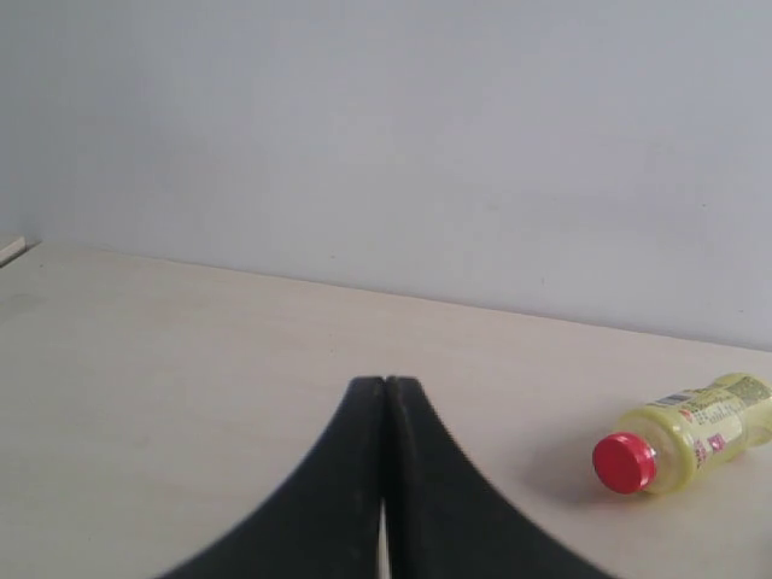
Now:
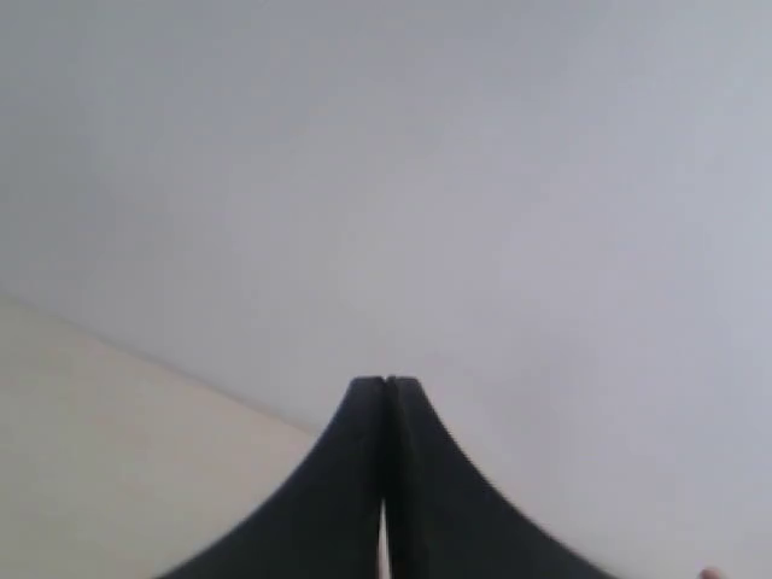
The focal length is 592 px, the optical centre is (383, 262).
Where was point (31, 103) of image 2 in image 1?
[89, 69]
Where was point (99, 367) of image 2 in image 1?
[230, 300]
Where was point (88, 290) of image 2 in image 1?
[199, 233]
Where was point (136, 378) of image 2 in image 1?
[265, 302]
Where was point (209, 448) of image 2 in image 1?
[346, 349]
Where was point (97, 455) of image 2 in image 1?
[248, 375]
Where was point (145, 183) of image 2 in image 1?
[214, 117]
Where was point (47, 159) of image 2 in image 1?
[122, 120]
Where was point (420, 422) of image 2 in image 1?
on the gripper
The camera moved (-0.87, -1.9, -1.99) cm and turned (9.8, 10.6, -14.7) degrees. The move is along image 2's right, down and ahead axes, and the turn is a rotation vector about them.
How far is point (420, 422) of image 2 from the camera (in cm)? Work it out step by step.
In image 1: it moves with the camera, so can't triangulate
Depth by eye ≈ 9.6 cm
